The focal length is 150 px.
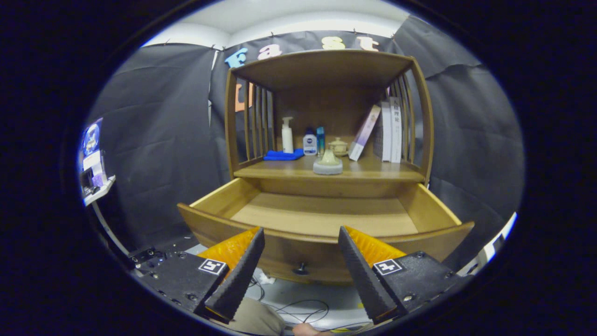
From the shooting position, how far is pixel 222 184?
3.791 feet

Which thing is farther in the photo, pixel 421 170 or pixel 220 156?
pixel 220 156

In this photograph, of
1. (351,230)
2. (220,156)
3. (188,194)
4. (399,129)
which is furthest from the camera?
(220,156)

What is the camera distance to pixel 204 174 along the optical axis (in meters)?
1.004

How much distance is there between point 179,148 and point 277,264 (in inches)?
43.66

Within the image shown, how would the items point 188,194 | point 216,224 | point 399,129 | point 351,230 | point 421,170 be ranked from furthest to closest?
point 188,194 > point 399,129 > point 421,170 > point 216,224 > point 351,230

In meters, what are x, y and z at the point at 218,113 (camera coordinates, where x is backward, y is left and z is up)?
(-1.019, 0.700, 0.538)

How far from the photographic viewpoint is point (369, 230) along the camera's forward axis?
0.965 feet

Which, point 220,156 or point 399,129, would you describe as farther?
point 220,156

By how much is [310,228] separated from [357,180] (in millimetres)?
168

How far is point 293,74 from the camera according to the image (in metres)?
0.429

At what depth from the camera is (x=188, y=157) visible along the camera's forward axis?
87.6 centimetres

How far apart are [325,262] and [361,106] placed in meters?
0.664

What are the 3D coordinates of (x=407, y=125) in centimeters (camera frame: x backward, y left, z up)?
(-38.0, -34.4, 16.6)

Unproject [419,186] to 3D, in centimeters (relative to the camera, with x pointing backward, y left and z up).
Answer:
(-27.7, -28.3, -4.5)

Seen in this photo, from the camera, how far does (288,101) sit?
0.644 m

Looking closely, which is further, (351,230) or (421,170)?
(421,170)

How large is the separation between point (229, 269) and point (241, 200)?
1.253ft

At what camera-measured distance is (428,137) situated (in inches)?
10.14

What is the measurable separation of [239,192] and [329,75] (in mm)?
551

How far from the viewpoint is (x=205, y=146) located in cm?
99.9

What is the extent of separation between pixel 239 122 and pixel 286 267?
1130mm

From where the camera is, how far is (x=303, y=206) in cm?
42.8
